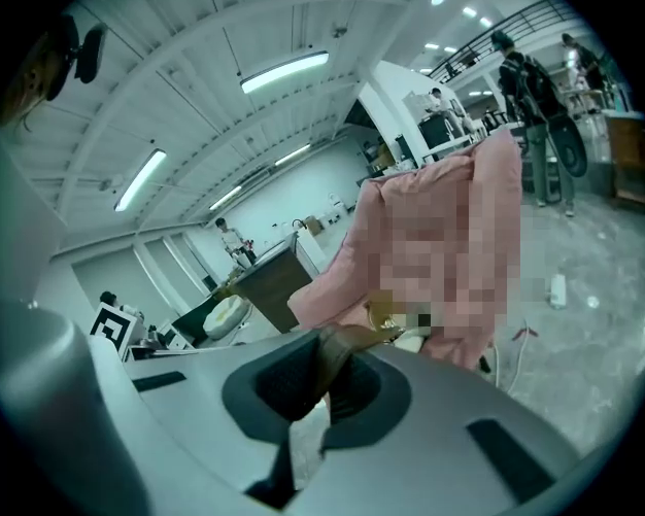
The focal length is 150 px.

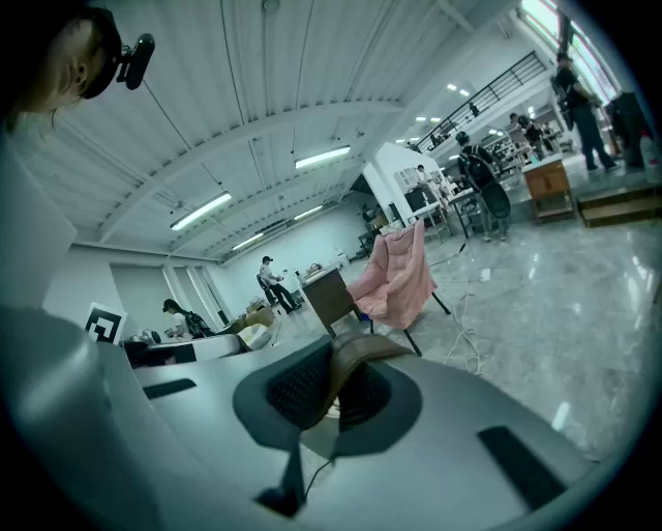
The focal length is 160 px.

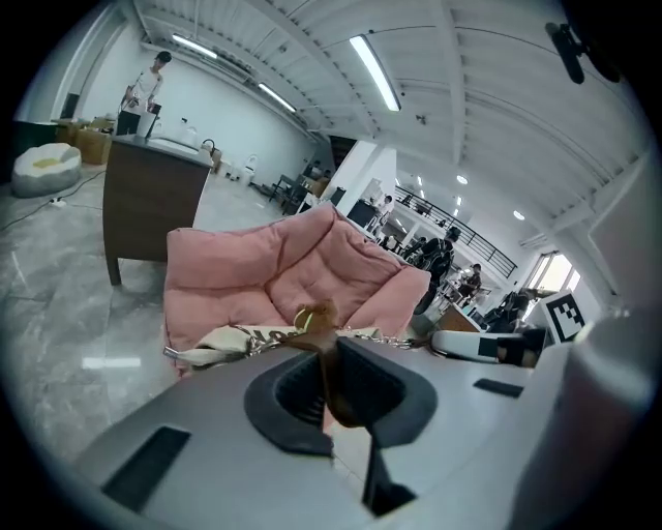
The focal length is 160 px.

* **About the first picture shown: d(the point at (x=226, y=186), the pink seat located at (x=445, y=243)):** 15.9 feet
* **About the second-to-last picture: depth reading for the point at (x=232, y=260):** 14.6 feet
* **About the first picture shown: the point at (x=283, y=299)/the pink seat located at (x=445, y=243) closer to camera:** the pink seat located at (x=445, y=243)
